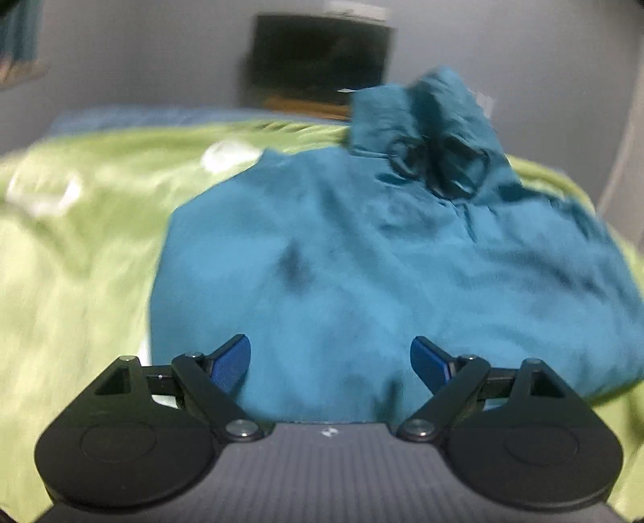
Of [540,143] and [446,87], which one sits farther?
[540,143]

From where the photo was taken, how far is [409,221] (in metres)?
0.35

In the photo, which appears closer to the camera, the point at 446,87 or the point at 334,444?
the point at 334,444

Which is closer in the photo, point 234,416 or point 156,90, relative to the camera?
point 234,416

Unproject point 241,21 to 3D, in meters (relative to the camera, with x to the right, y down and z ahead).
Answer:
(-0.516, -1.471, 1.278)

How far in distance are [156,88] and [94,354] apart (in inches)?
82.61

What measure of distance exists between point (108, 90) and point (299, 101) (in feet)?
4.83

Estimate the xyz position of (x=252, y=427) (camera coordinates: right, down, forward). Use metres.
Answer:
(-0.018, 0.037, 0.061)

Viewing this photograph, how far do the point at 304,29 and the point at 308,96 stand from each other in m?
0.41

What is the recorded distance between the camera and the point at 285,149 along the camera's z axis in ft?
1.60

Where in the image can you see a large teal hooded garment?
(362, 262)

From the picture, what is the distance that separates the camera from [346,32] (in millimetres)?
1249

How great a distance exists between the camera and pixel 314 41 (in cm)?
128.3

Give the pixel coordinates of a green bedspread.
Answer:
(81, 241)

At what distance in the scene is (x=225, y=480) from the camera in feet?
0.14

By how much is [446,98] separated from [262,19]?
4.799 ft

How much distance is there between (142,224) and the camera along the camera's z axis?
0.28 metres

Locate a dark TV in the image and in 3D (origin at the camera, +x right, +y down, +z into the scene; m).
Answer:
(318,56), at (-0.050, -1.152, 1.341)

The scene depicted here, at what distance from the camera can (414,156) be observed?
1.490 feet

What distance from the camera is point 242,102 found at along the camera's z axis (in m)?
1.60
